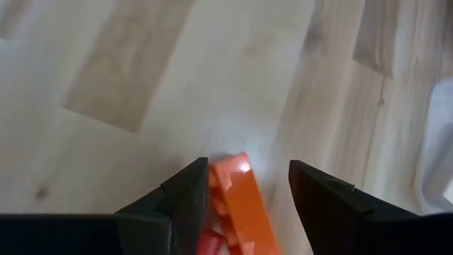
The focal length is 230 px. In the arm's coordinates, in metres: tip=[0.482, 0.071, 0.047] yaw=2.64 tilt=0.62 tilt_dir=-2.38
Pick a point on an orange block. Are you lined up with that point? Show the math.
Orange block: pixel (240, 206)
Going straight down, the gripper lands at: (243, 169)
Gap right in the picture ≈ -0.001 m
Gap up in the picture ≈ -0.019 m
Picture right, in the arm's axes = (cos(yaw), sin(yaw)) = (cos(2.64), sin(2.64)) = (-0.877, 0.481)
Picture up, in the arm's axes = (-sin(yaw), cos(yaw)) = (-0.481, -0.877)
Move = gap right × picture right + gap up × picture up = -0.001 × (-0.877, 0.481) + (-0.019) × (-0.481, -0.877) = (0.010, 0.016) m
Target = tip + move = (0.482, 0.071) + (0.010, 0.016) = (0.492, 0.087) m
Length of the move = √(0.010² + 0.016²) = 0.019 m
Lined up (within 0.02 m)? 0.019 < 0.02, so yes
